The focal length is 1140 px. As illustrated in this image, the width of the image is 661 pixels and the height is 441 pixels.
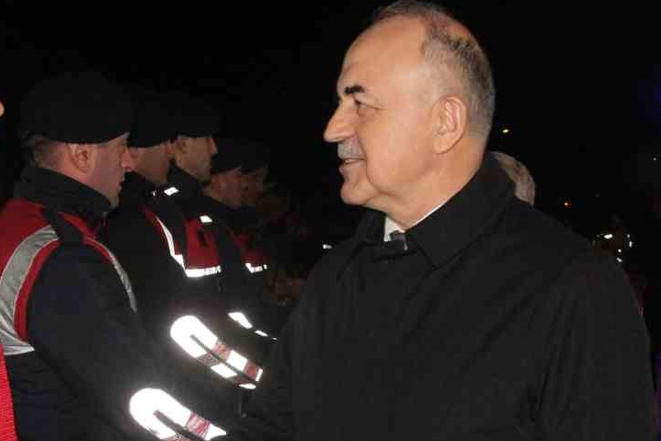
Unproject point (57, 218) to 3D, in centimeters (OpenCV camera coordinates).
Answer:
(-85, -1, 350)

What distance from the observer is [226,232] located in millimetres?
7518

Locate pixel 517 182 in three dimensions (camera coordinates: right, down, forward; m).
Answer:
(0.69, -0.14, 4.38)

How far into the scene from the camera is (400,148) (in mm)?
2451

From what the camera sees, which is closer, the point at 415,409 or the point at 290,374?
the point at 415,409

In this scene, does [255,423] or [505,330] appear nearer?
[505,330]

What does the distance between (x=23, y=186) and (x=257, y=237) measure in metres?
7.14

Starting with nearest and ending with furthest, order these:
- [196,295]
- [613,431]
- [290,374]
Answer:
1. [613,431]
2. [290,374]
3. [196,295]

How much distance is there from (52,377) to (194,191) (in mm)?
2976

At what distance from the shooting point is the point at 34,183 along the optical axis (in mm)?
3718

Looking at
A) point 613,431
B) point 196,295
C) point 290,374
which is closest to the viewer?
point 613,431

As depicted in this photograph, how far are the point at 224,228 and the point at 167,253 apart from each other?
2181 millimetres

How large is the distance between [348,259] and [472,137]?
39 cm

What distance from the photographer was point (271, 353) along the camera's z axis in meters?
2.76

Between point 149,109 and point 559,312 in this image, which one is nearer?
point 559,312

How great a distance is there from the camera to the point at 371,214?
2638 mm

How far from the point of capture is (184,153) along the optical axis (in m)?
6.39

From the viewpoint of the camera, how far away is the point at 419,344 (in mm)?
2276

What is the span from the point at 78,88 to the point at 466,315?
210 centimetres

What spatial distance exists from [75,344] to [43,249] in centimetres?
31

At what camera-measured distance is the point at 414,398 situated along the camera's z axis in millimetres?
2230

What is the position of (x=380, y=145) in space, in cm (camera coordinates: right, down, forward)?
(10, -16, 246)

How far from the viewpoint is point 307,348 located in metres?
2.57
